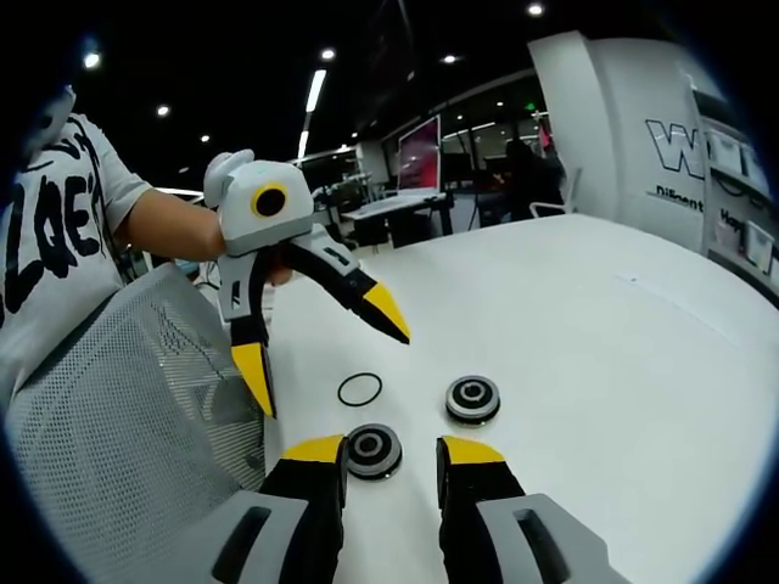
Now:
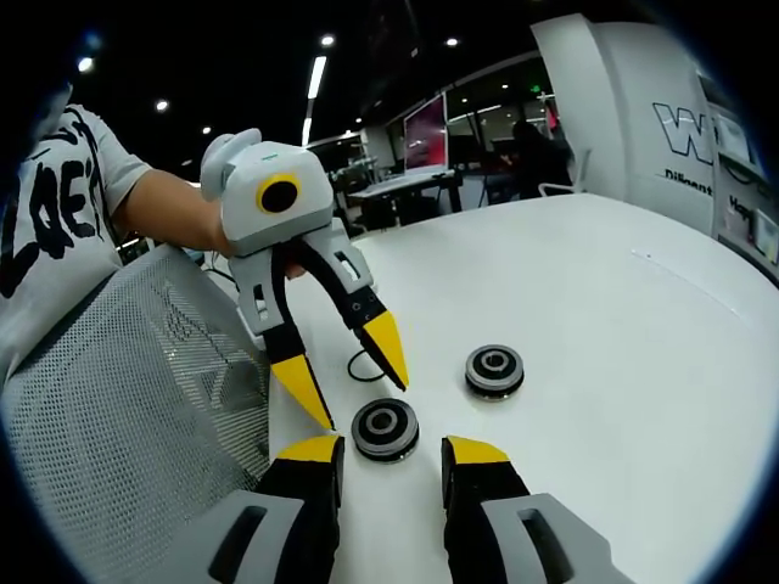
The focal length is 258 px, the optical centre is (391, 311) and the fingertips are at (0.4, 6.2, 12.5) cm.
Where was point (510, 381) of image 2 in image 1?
[487, 410]
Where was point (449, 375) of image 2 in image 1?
[431, 402]
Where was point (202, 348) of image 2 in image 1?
[195, 362]
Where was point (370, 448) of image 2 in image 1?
[359, 468]
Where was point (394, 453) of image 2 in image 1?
[380, 473]
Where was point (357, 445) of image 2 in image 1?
[347, 465]
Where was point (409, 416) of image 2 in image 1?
[393, 440]
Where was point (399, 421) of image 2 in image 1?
[384, 444]
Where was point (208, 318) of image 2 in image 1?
[201, 333]
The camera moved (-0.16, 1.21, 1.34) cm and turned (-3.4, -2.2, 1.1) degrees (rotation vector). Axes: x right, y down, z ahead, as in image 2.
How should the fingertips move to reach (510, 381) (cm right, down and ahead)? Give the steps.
Match in image 1: (487, 410)
Lens distortion: too large to triangulate
Depth ≈ 15.1 cm
Right of the camera ≈ 7.7 cm
Down from the camera ≈ 4.6 cm
From the fingertips = (right, down, depth) - fingertips = (7.7, 4.6, 15.1) - (0.4, 6.2, 12.5) = (7.3, -1.6, 2.6) cm
Would closing now pinch that exact spot? no
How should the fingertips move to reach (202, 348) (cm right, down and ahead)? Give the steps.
Match in image 1: (195, 362)
Lens distortion: too large to triangulate
Depth ≈ 19.8 cm
Right of the camera ≈ -18.2 cm
Down from the camera ≈ 3.6 cm
From the fingertips = (right, down, depth) - fingertips = (-18.2, 3.6, 19.8) - (0.4, 6.2, 12.5) = (-18.6, -2.6, 7.3) cm
Would closing now pinch that exact spot? no
